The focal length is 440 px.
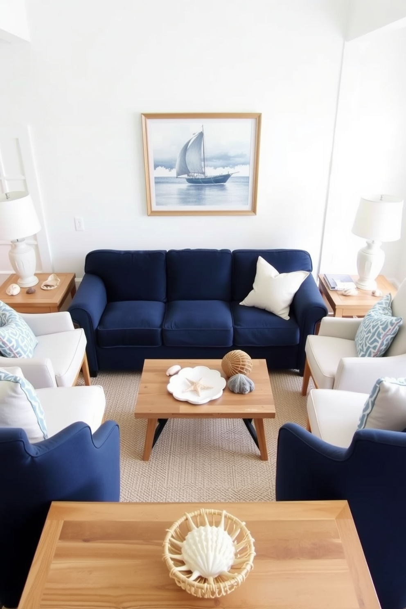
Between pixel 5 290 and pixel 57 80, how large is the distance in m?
1.57

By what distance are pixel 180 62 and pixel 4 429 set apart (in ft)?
9.02

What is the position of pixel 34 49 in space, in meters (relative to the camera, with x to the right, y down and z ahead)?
(-1.18, -1.79, 3.08)

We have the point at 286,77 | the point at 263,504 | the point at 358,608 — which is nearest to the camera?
the point at 358,608

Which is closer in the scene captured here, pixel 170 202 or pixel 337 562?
pixel 337 562

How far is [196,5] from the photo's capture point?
296 cm

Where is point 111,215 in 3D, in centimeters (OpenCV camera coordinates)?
(-74, -73, 358)

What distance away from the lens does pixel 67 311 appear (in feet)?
9.79

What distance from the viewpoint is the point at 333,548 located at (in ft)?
4.55

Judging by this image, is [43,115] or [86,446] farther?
[43,115]

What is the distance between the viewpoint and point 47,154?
338 centimetres

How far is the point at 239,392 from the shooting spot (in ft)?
7.92

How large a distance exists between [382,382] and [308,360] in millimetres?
1227

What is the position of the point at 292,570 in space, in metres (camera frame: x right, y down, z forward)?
(0.27, 0.80, 1.32)

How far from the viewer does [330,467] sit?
1.60 metres

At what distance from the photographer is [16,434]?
1.43 m

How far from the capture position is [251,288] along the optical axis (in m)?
3.43

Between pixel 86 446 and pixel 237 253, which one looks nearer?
pixel 86 446

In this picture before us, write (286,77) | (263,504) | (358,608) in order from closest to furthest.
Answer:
(358,608) → (263,504) → (286,77)

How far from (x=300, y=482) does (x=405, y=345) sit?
105 centimetres

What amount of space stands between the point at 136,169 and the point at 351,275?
190cm

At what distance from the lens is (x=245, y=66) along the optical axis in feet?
10.3

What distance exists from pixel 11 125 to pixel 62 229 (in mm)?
848
